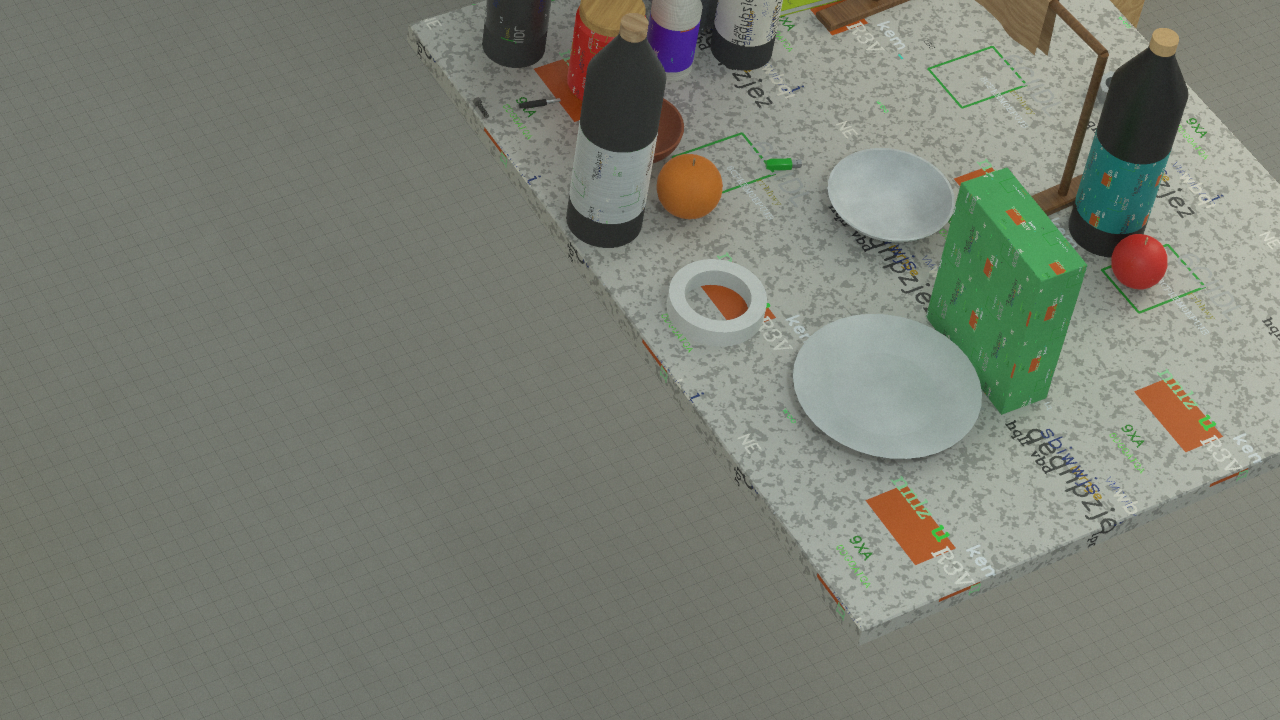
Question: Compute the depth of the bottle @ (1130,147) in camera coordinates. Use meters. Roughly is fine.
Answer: around 3.9 meters

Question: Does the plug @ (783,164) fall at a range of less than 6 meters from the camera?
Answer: yes

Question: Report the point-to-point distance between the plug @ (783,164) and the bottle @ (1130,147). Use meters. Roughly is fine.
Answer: around 0.4 meters

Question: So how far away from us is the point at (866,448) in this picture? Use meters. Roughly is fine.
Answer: around 3.7 meters

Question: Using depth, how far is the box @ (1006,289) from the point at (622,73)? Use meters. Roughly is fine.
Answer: around 0.5 meters

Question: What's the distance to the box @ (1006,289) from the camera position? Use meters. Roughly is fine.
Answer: around 3.7 meters

